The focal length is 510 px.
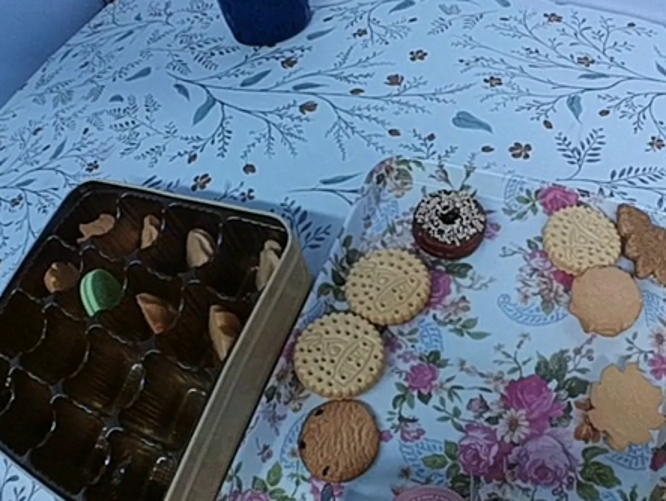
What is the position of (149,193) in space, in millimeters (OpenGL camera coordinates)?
(-114, 36, -304)

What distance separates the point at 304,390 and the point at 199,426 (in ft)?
0.238

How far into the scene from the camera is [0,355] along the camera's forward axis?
269 mm

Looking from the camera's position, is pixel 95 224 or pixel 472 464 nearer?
pixel 472 464

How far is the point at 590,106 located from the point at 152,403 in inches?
14.28

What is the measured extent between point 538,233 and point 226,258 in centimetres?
18.5

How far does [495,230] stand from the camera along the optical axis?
29.9cm

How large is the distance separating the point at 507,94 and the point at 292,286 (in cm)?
23.6

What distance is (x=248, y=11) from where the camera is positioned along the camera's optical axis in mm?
439

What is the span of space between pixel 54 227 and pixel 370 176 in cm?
21.6

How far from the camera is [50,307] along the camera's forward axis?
0.272 meters

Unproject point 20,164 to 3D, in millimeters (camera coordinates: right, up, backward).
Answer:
(-326, 91, -463)

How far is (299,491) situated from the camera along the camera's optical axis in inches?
9.30

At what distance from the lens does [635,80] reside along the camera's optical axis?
1.179 ft

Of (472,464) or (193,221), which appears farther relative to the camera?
(193,221)

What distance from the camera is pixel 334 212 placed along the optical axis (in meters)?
0.336

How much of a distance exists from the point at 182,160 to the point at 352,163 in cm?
14.2

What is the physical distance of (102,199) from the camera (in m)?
0.330

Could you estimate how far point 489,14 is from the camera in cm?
44.2

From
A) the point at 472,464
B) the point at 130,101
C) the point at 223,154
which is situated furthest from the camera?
the point at 130,101

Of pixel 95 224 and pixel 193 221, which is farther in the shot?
pixel 95 224

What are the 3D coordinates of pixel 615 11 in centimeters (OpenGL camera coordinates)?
(29.1, 25.5, -44.1)

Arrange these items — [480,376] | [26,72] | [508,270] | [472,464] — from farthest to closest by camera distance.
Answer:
[26,72] > [508,270] > [480,376] > [472,464]
